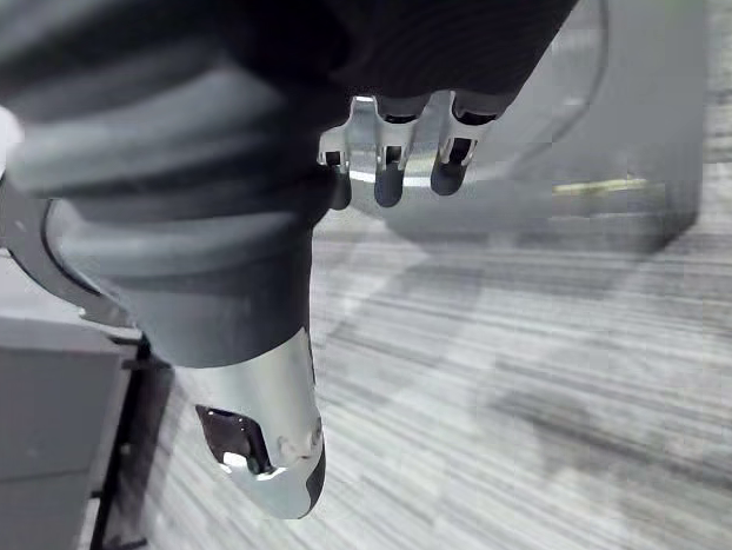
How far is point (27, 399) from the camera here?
96.1cm

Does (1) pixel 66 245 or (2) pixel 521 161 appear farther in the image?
(2) pixel 521 161

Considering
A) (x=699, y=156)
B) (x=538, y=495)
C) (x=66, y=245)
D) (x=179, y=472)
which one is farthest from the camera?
(x=179, y=472)

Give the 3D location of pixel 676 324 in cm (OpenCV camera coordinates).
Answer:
(41.0, 6.6, 48.5)

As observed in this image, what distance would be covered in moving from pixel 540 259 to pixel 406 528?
55.4cm

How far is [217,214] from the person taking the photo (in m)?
0.05

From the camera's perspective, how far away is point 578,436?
529mm

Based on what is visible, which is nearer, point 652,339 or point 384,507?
point 652,339

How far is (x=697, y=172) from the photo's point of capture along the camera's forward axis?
1.270ft

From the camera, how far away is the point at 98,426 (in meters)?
1.10

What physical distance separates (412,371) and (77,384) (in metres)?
1.03

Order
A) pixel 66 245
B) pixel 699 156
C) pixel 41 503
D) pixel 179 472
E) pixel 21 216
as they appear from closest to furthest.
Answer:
1. pixel 66 245
2. pixel 699 156
3. pixel 21 216
4. pixel 41 503
5. pixel 179 472

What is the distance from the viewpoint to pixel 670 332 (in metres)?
0.49

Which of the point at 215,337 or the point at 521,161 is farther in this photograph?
the point at 521,161

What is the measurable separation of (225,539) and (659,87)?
4.356 ft

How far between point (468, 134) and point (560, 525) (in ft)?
2.05

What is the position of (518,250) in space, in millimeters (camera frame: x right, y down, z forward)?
(266, -43, 639)

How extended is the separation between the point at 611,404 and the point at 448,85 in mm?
593

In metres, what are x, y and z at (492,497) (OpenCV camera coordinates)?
(0.208, 0.367, 0.585)

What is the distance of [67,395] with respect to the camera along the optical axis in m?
1.03

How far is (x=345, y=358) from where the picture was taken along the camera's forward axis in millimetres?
847

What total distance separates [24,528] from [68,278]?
1035 mm

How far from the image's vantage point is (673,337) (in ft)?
1.59
